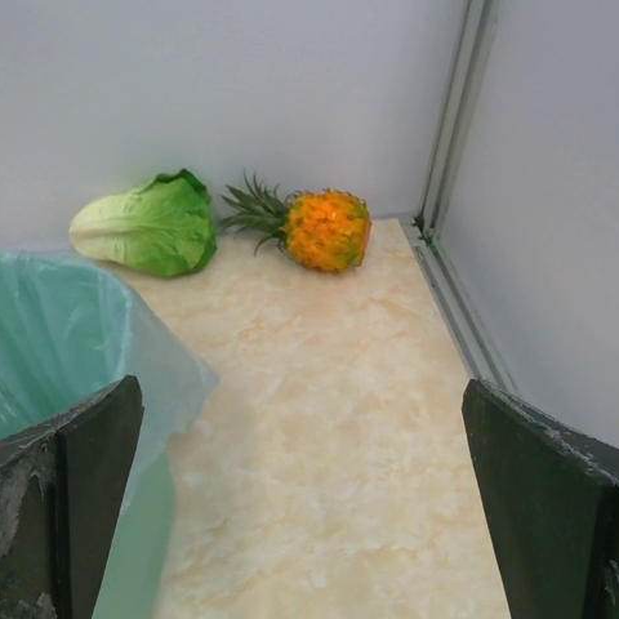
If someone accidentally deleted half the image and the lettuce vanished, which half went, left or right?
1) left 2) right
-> 1)
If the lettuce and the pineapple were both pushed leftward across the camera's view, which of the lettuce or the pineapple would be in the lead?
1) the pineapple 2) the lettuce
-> 2)
